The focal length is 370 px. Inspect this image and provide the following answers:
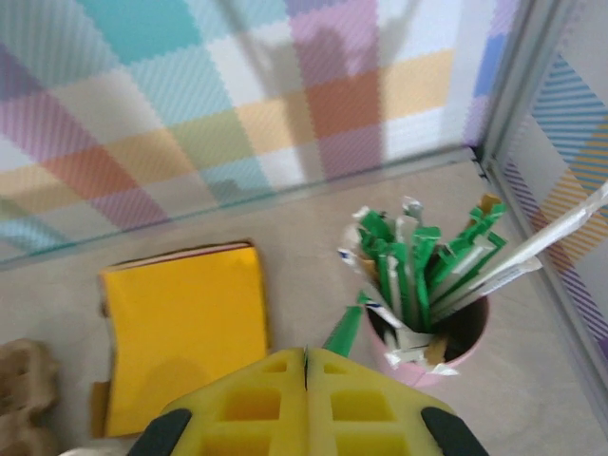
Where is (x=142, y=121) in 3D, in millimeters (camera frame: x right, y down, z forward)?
(-186, -129, 442)

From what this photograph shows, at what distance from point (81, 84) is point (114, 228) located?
0.28 m

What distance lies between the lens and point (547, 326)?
0.42 m

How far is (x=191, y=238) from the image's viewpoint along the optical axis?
578 mm

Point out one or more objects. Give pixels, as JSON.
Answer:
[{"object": "green strip", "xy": [344, 329]}]

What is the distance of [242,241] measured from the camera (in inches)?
19.22

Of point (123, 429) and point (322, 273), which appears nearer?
point (123, 429)

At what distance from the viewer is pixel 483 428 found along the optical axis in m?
0.39

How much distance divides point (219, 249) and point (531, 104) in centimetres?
44.2

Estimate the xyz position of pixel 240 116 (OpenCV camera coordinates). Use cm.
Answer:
(-7.3, -14.0, 46.0)

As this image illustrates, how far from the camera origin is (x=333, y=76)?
0.43 meters

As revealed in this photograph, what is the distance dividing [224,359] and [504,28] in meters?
0.50

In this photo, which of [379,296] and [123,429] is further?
[123,429]

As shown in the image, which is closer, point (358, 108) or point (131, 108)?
point (131, 108)

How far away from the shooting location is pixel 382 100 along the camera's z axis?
0.48 metres

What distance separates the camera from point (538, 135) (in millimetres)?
474

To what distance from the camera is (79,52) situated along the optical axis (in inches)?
14.16

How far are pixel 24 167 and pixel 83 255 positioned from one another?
0.18 m
